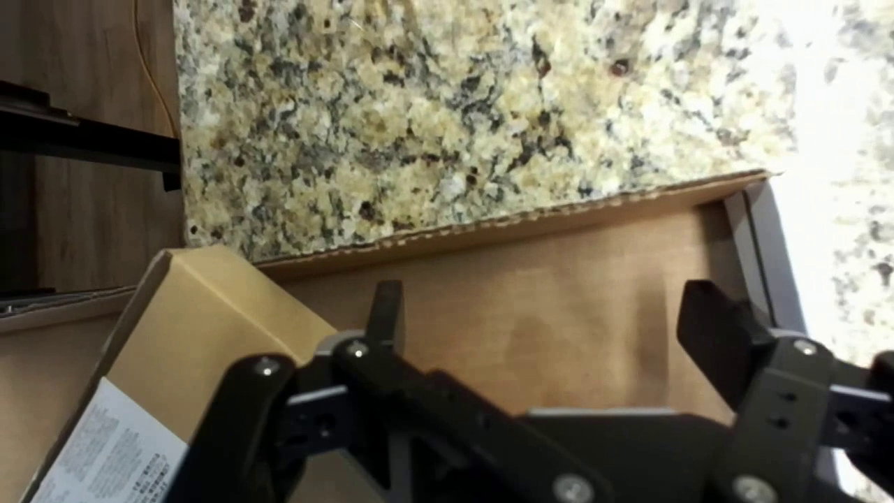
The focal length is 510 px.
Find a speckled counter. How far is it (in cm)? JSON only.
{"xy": [455, 125], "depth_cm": 20.4}
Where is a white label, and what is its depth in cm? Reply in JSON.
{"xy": [112, 453], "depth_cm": 17.6}
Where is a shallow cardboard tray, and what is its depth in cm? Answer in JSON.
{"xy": [559, 334], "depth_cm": 19.2}
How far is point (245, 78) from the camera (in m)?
0.231
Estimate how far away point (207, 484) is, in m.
0.079
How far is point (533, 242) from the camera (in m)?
0.195
